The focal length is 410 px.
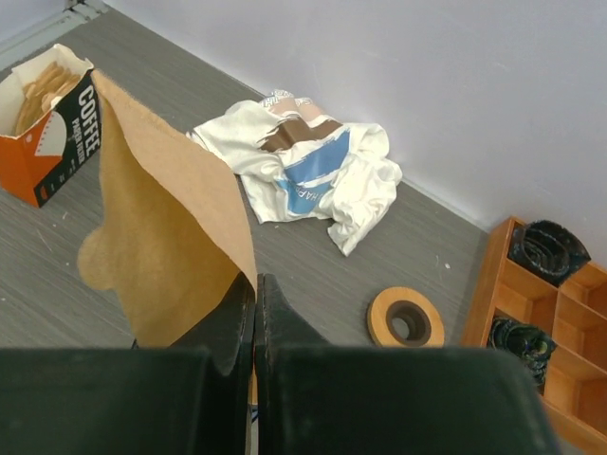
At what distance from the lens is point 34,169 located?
16.58 inches

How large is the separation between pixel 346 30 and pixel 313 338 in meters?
0.583

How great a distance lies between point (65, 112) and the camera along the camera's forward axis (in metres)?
0.429

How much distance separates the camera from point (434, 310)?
54.8cm

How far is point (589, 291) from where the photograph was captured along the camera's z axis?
0.671 m

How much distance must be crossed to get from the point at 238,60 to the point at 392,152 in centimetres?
30.2

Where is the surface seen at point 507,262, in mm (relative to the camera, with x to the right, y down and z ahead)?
(285, 49, 605)

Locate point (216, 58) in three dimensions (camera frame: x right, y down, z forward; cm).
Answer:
(-15.1, -29.3, 70.0)

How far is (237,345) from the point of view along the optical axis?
0.080m

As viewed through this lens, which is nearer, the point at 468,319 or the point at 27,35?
the point at 468,319

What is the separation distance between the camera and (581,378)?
0.575m

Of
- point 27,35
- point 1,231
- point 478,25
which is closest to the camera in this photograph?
point 1,231

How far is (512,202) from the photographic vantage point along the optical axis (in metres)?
0.664

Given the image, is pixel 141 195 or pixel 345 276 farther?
pixel 345 276

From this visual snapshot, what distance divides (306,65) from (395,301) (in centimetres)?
38.1

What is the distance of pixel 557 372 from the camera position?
58.1 cm

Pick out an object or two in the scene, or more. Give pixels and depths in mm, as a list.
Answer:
- orange filter box (41,133): 404 mm
- coffee filter (169,227): 134 mm

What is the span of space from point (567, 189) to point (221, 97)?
1.750 feet
